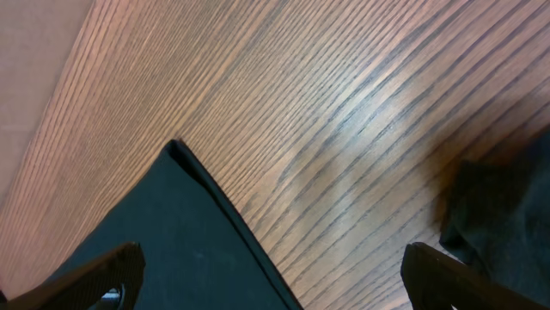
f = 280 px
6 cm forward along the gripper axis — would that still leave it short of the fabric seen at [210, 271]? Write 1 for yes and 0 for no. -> 1
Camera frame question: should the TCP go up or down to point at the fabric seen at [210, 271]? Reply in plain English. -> To line up on the fabric seen at [210, 271], the camera view shows the gripper should go down.
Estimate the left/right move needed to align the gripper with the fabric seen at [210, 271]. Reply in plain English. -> With respect to the gripper tips, the lateral displacement of the fabric seen at [210, 271] is 5.6 cm left.
